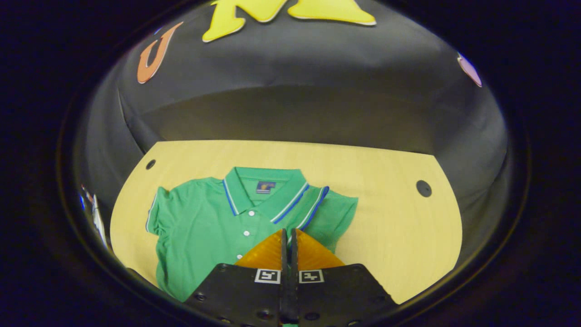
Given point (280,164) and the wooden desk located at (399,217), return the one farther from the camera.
point (280,164)
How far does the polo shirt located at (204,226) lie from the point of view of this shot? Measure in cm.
approx. 20.8 centimetres
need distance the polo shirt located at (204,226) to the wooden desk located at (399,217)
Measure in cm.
approx. 36.1 centimetres
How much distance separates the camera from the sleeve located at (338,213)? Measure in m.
approx. 0.221 metres
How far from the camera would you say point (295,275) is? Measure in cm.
approx. 6.1 centimetres
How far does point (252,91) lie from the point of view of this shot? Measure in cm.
approx. 24.6 centimetres
